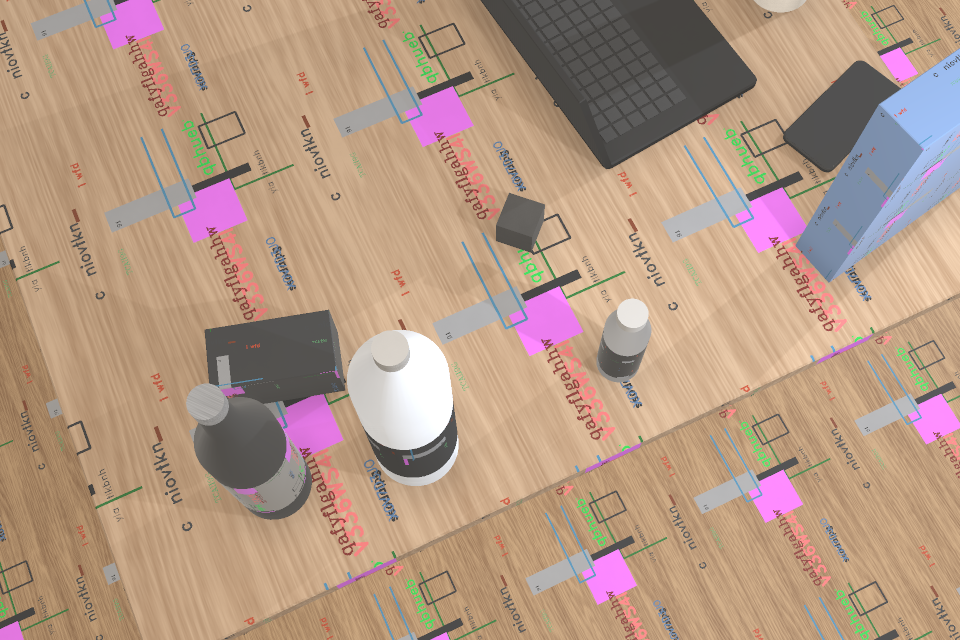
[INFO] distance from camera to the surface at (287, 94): 135cm.
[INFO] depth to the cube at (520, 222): 124cm.
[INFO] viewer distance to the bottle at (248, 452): 98cm.
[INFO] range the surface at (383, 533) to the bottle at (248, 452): 24cm.
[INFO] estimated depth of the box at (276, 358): 116cm.
